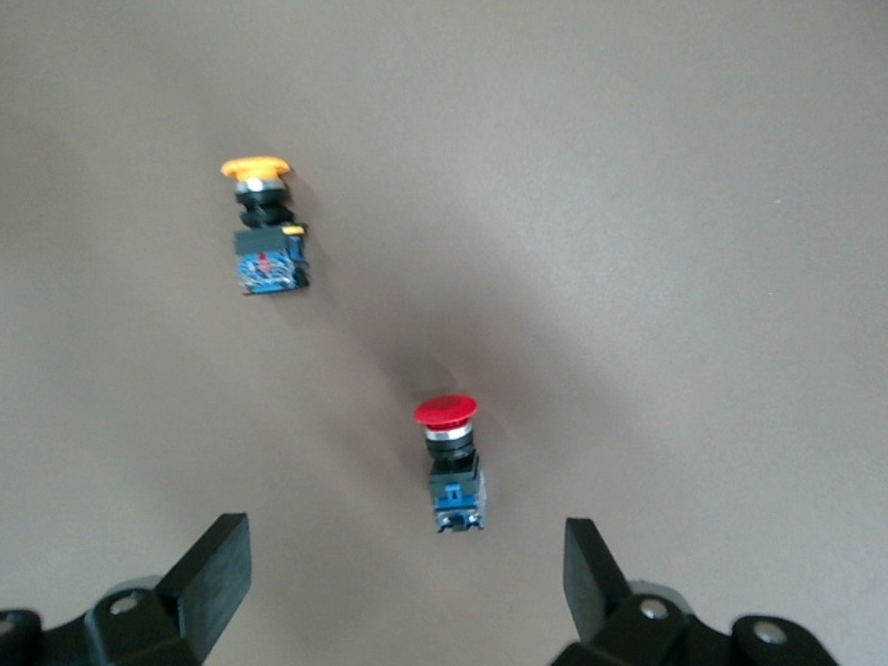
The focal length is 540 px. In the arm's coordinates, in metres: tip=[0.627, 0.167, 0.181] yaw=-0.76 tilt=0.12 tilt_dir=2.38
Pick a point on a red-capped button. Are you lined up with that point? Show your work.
Red-capped button: pixel (446, 412)
Where the gripper would land: (459, 405)
Error right in the image ≈ -0.007 m
Error up in the image ≈ -0.003 m
Image right, in the arm's axes = (cos(yaw), sin(yaw)) = (cos(-0.76), sin(-0.76)) = (0.725, -0.689)
Image up, in the arm's axes = (-sin(yaw), cos(yaw)) = (0.689, 0.725)
Move = error right × image right + error up × image up = -0.007 × (0.725, -0.689) + (-0.003) × (0.689, 0.725) = (-0.007, 0.003) m
Target = tip + move = (0.627, 0.167) + (-0.007, 0.003) = (0.620, 0.170) m
Distance to move = √((-0.007)² + 0.003²) = 0.008 m
Lined up (within 0.02 m)? 0.008 < 0.02, so yes
